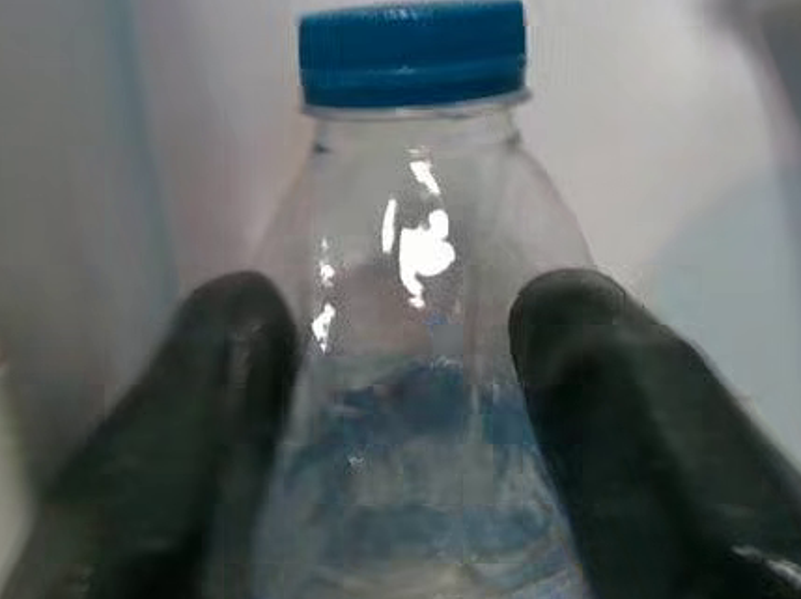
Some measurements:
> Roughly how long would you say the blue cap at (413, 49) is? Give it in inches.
1.2
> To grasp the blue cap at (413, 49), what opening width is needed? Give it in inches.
0.5
